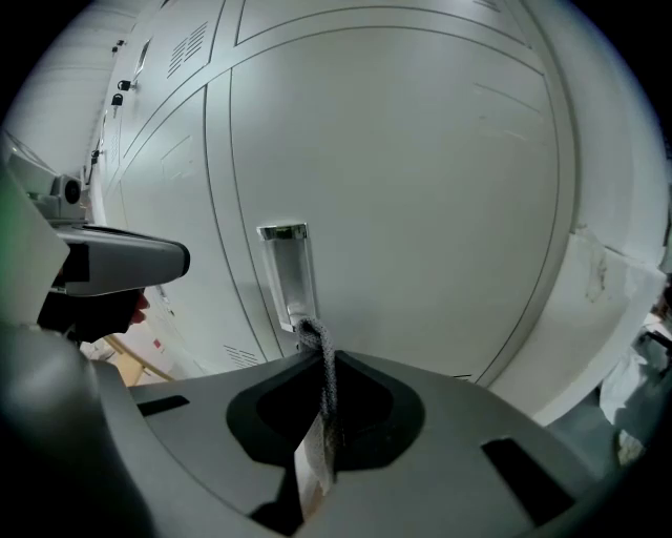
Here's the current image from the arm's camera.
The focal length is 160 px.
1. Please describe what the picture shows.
A wide-angle view from a grey gripper shows pale metal locker doors, with a grey cord-like strip extending from the gripper towards a recessed handle.
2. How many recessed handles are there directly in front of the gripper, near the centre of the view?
One handle
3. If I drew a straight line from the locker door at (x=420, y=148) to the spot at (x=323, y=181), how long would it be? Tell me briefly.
Best guess: 2.5 inches.
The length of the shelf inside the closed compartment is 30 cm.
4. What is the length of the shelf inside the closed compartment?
The shelf inside the closed compartment is 30 cm long.
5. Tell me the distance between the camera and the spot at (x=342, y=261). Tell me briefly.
About 4.5 inches.
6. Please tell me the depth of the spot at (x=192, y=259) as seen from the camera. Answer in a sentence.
Its depth is about 5.7 inches.
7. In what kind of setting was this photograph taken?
It was taken indoors, directly in front of a bank of pale lockers or cabinets.
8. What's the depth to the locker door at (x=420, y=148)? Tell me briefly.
2.9 inches, roughly.
